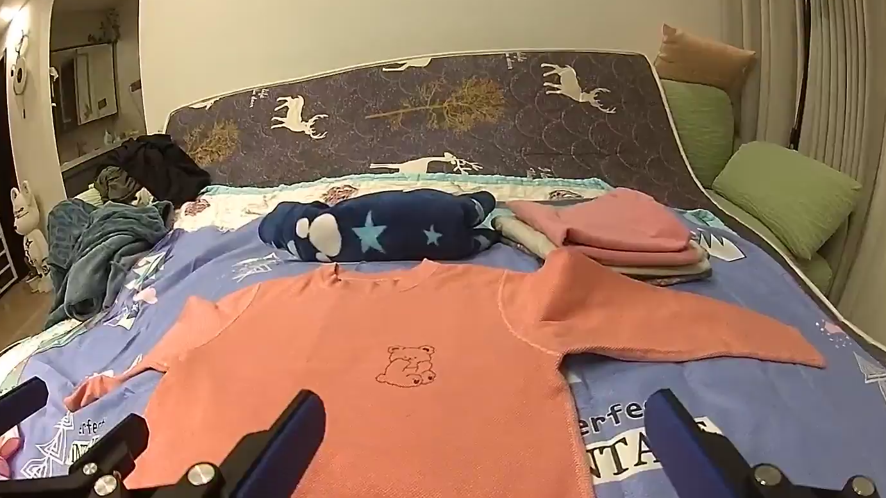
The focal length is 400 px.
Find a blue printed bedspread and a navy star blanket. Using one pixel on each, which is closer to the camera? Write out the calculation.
Blue printed bedspread: at (747, 398), depth: about 27.0 cm
Navy star blanket: at (417, 224), depth: about 50.2 cm
Depths: 27.0 < 50.2
Closer to the camera: blue printed bedspread
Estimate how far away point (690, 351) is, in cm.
32.6
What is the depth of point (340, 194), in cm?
91.8
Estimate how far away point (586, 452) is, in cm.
24.6
